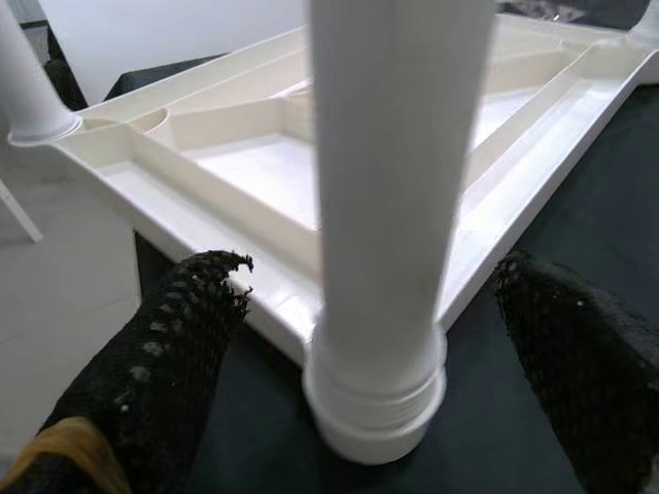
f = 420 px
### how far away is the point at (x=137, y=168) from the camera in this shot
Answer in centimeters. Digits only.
25.5

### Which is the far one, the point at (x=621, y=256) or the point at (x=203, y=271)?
point at (x=621, y=256)

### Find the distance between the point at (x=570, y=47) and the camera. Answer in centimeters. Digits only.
34.4

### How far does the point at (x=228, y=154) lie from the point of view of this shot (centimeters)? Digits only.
27.3

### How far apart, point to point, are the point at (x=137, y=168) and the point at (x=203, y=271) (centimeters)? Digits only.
19.9

